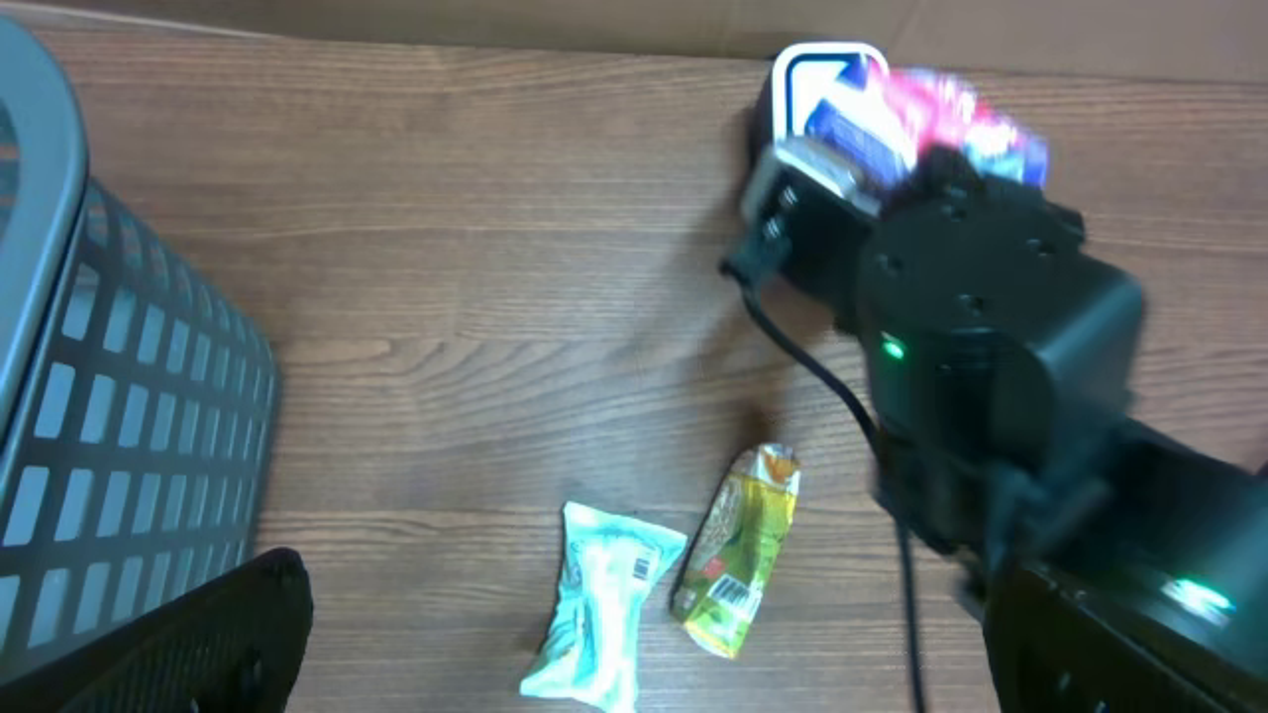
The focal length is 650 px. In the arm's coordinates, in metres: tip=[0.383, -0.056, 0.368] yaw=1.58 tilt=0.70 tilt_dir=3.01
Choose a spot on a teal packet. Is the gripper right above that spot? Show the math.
Teal packet: pixel (623, 551)
Where the gripper would land: (576, 531)
Offset right in the picture ≈ 0.032 m
Offset up in the picture ≈ -0.013 m
Picture right, in the arm's axes = (cos(yaw), sin(yaw)) = (cos(1.58), sin(1.58)) = (-0.009, 1.000)
Picture up, in the arm's axes = (-sin(yaw), cos(yaw)) = (-1.000, -0.009)
Move = offset right × picture right + offset up × picture up = 0.032 × (-0.009, 1.000) + (-0.013) × (-1.000, -0.009) = (0.013, 0.032) m
Goal = tip + move = (0.383, -0.056) + (0.013, 0.032) = (0.396, -0.024) m
Distance to move = √(0.013² + 0.032²) = 0.035 m
Lined up (within 0.02 m)? 0.035 ≥ 0.02, so no
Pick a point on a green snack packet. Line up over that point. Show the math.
Green snack packet: pixel (720, 591)
Where the gripper would land: (576, 531)
Offset right in the picture ≈ 0.091 m
Offset up in the picture ≈ -0.036 m
Picture right, in the arm's axes = (cos(yaw), sin(yaw)) = (cos(1.58), sin(1.58)) = (-0.009, 1.000)
Picture up, in the arm's axes = (-sin(yaw), cos(yaw)) = (-1.000, -0.009)
Move = offset right × picture right + offset up × picture up = 0.091 × (-0.009, 1.000) + (-0.036) × (-1.000, -0.009) = (0.035, 0.091) m
Goal = tip + move = (0.383, -0.056) + (0.035, 0.091) = (0.418, 0.035) m
Distance to move = √(0.035² + 0.091²) = 0.097 m
Already lined up (within 0.02 m)? 0.097 ≥ 0.02, so no
